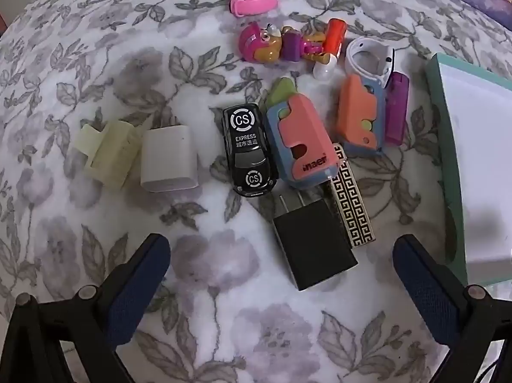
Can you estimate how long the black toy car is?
6.7cm
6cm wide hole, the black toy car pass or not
Yes
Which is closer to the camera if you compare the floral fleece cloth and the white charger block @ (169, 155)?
The white charger block
